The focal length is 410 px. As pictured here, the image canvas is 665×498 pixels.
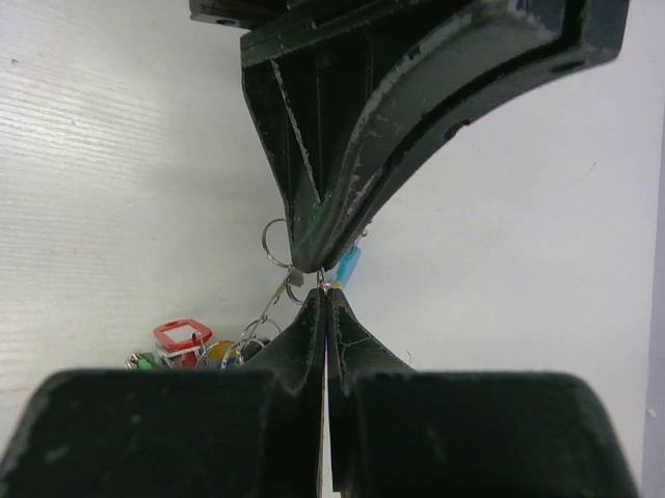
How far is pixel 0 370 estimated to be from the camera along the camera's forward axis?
0.202 m

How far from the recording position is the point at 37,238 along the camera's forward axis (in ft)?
0.684

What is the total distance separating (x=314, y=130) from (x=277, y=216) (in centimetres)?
14.2

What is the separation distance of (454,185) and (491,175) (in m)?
0.048

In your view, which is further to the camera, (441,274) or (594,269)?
(594,269)

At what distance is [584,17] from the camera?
7.8cm

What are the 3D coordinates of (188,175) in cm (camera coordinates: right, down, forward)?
(-8.7, -4.5, 24.3)

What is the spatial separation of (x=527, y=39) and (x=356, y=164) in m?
0.051

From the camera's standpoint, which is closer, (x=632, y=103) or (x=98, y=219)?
(x=98, y=219)

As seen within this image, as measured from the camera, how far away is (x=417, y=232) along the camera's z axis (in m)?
0.326

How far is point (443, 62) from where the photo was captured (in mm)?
78

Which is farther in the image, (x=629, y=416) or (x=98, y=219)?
(x=629, y=416)

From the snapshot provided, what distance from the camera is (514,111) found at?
0.381 metres

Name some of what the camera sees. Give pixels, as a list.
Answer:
- thin wire (321, 277)

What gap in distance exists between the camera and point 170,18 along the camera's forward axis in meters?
0.237

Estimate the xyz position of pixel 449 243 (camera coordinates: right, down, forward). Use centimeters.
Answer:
(9.9, -0.6, 34.3)

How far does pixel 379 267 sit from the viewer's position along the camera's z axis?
0.310 metres

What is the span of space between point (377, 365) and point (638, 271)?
553 mm
